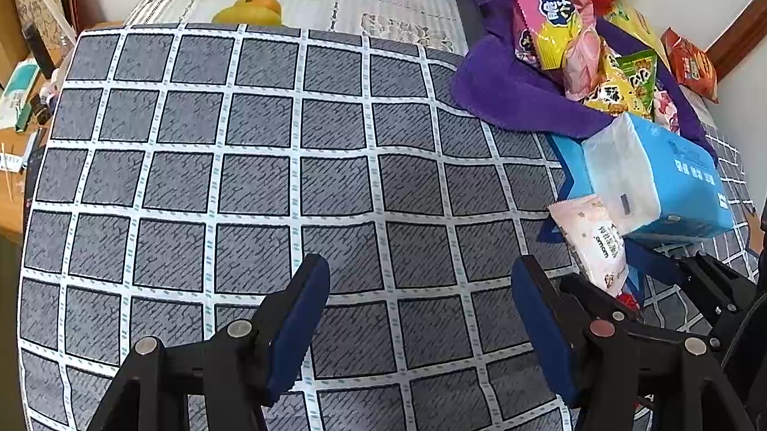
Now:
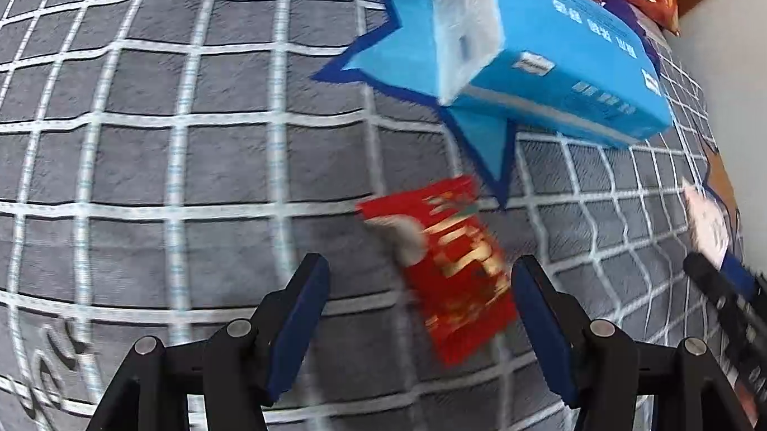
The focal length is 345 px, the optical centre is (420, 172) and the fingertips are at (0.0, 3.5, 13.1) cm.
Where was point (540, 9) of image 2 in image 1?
[671, 174]
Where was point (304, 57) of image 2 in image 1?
[529, 222]
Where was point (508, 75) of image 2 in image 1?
[655, 226]
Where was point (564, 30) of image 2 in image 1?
[684, 189]
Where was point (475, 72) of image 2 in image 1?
[636, 226]
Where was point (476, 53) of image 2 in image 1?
[636, 212]
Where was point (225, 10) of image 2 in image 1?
[456, 177]
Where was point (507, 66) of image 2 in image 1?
[657, 223]
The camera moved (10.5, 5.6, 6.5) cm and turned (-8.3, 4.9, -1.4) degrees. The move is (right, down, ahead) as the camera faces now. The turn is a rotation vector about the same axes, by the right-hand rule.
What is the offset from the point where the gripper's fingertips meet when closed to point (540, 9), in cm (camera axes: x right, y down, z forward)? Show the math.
Same point in image 1: (671, 174)
Lens distortion: too large to triangulate
Depth by eye ≈ 14.8 cm
Right of the camera ≈ 5.9 cm
Down from the camera ≈ -8.0 cm
Offset = (right, down, depth) - fingertips = (5.9, -8.0, 14.8) - (0.0, 3.5, 13.1) = (5.9, -11.5, 1.7) cm
Between the fingers? no
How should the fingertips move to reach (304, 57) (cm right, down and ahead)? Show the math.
Same point in image 1: (529, 222)
Lens distortion: too large to triangulate
Depth by eye ≈ 15.0 cm
Right of the camera ≈ -5.4 cm
Down from the camera ≈ -5.4 cm
Offset = (right, down, depth) - fingertips = (-5.4, -5.4, 15.0) - (0.0, 3.5, 13.1) = (-5.4, -8.9, 1.9) cm
Between the fingers? no
